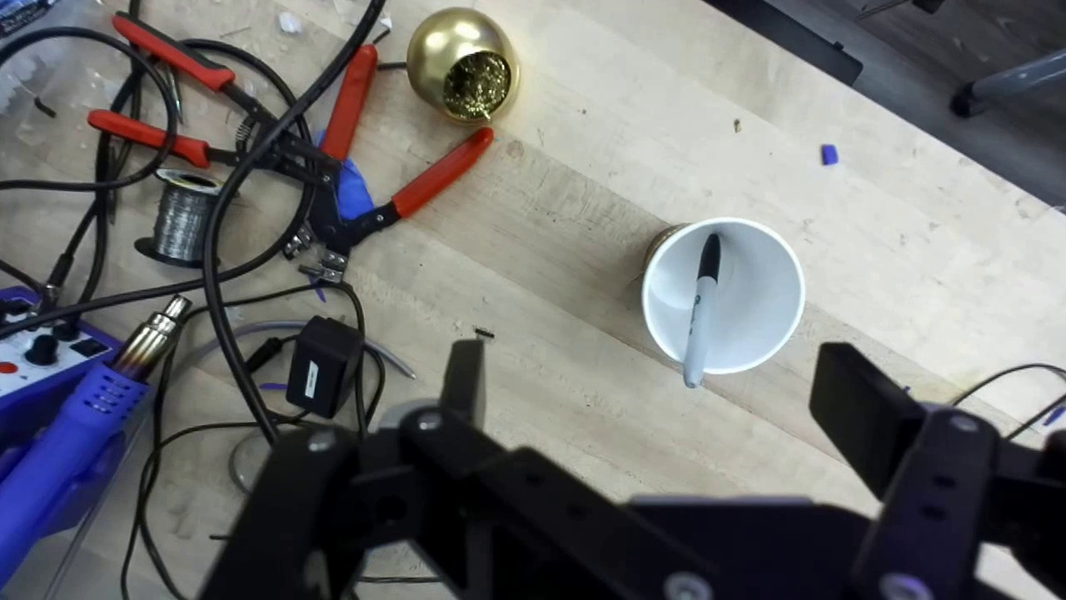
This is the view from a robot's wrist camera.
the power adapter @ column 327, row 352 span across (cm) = 4
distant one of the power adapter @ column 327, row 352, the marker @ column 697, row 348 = power adapter
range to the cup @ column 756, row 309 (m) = 0.38
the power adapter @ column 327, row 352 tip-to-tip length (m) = 0.07
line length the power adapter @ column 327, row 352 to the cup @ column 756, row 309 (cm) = 28
